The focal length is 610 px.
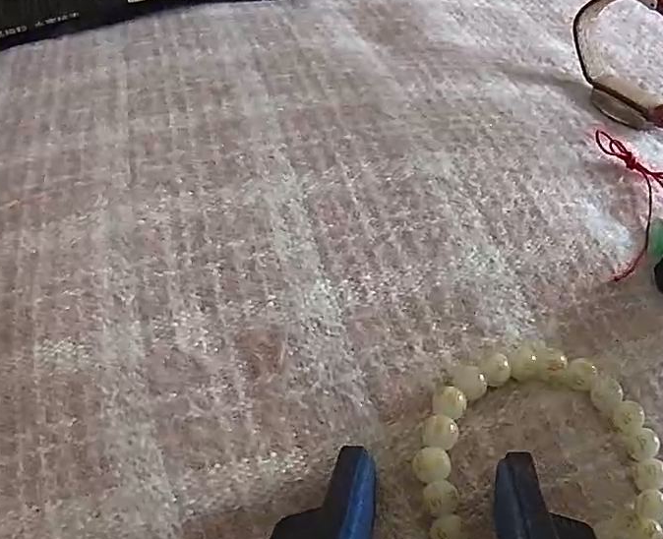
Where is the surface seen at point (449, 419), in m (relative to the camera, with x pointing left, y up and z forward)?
(-0.025, -0.032, 0.125)

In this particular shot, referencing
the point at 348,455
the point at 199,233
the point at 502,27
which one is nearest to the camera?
the point at 348,455

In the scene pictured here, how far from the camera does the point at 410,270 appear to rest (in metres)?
0.156

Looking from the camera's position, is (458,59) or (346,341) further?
(458,59)

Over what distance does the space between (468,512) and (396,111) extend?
13.8 cm

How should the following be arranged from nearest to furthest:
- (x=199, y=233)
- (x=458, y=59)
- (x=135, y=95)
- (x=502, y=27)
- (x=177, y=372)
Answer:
1. (x=177, y=372)
2. (x=199, y=233)
3. (x=135, y=95)
4. (x=458, y=59)
5. (x=502, y=27)

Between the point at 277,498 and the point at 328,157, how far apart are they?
0.106 m

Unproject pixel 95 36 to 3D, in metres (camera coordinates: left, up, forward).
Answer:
(0.102, 0.098, 0.231)

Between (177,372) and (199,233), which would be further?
(199,233)

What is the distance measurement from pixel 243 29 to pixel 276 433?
177 millimetres

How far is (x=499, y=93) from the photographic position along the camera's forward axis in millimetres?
219

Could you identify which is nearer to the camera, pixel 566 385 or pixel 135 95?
pixel 566 385

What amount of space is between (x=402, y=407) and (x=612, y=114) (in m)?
0.162

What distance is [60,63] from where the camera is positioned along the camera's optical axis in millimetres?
216

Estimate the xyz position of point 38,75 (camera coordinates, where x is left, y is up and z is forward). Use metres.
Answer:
(0.117, 0.076, 0.210)

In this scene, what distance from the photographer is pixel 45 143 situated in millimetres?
183

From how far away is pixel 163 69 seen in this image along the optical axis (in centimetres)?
21.4

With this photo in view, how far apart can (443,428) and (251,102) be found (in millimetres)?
129

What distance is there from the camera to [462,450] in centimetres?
12.4

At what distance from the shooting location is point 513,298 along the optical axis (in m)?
0.152

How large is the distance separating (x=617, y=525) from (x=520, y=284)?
0.069m

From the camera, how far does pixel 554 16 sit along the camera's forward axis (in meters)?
0.282

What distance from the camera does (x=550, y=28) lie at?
271mm
